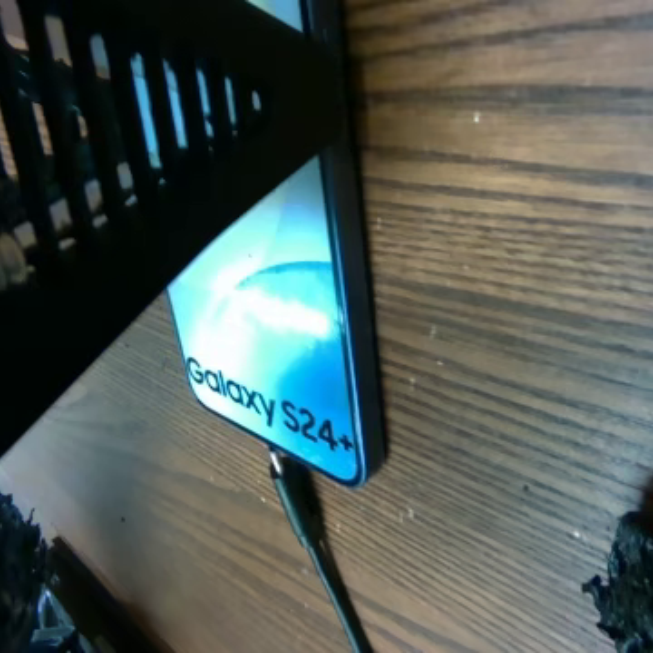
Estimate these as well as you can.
(1) Is the phone located at (x=271, y=302) found on the right side of the jaws from the camera's view? (yes/no)
Solution: No
(2) How far is the phone located at (x=271, y=302) displaced vertically from the end effector's aim, in the end effector frame, in millimetres?
Solution: up by 18
(3) What's the approach-axis offset to the phone located at (x=271, y=302) from the fingertips, in millimetres? Number only.
Solution: 57
